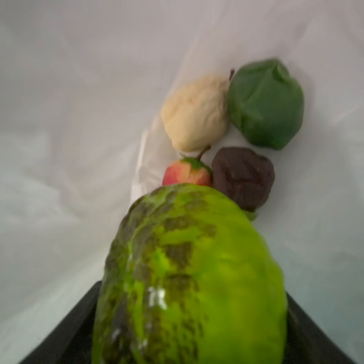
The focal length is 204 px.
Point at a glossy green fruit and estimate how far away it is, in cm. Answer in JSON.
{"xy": [191, 277], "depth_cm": 6.2}
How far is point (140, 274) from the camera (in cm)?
6.6
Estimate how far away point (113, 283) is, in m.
0.074
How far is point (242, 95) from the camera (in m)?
0.187
